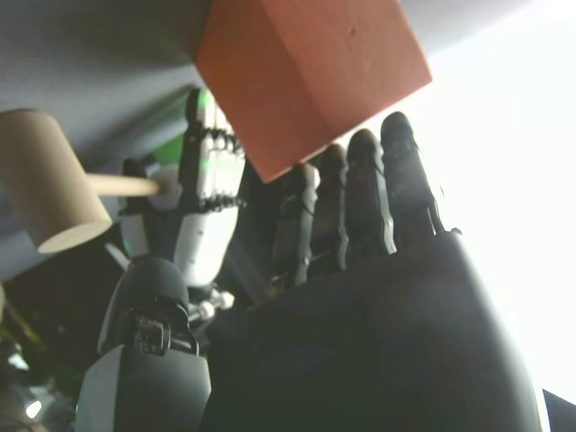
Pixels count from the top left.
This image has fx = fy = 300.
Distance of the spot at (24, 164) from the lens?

approximately 15.3 cm

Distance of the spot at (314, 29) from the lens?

approximately 15.8 cm

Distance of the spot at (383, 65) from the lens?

approximately 17.3 cm

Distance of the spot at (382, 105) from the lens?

approximately 17.4 cm

